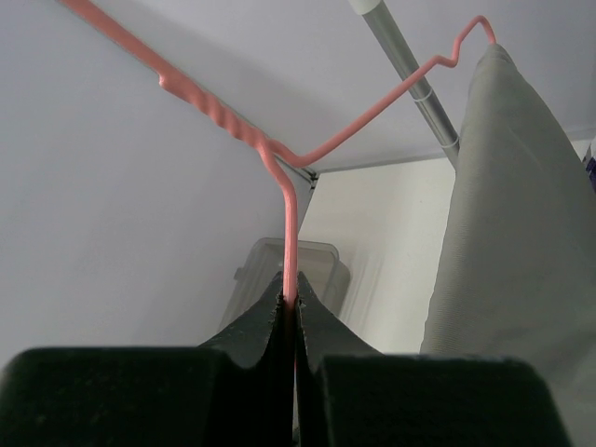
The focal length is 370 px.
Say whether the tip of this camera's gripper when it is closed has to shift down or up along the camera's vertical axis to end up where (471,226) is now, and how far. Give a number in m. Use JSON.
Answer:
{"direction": "up", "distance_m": 0.020}

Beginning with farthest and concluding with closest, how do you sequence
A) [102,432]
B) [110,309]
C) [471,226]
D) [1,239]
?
[110,309]
[1,239]
[471,226]
[102,432]

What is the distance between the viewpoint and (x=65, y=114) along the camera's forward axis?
69.9 centimetres

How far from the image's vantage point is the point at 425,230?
2.320ft

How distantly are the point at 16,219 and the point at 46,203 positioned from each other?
54mm

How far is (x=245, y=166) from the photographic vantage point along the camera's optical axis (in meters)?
0.956

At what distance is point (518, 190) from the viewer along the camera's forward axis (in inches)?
9.00

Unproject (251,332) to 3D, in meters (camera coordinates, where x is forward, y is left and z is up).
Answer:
(0.085, 0.011, -0.025)

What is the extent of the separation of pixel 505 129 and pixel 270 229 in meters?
0.809

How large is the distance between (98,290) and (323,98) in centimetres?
60.4

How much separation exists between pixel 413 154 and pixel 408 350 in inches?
16.57

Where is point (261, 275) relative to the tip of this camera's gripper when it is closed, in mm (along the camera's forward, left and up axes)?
(792, 91, -105)

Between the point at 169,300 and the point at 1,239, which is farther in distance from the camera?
the point at 169,300

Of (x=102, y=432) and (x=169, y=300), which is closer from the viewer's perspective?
(x=102, y=432)

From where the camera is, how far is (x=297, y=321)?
0.093 metres

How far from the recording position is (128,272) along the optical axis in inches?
30.49

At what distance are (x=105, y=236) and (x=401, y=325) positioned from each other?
0.611 metres

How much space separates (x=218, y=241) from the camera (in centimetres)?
90.9

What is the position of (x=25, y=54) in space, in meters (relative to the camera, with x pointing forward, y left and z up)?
(0.659, 0.497, 0.314)

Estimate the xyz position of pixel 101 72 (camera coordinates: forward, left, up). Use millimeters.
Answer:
(736, 401, 315)

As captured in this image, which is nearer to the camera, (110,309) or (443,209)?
(443,209)

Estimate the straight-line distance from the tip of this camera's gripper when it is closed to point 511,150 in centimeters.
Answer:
17.4

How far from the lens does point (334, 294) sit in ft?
2.519

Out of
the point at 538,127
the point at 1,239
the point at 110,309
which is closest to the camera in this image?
the point at 538,127

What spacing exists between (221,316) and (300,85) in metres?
0.575

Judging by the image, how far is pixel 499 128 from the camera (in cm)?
22.7

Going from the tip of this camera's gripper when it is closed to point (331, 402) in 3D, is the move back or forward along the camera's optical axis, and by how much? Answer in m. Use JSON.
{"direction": "back", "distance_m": 0.116}
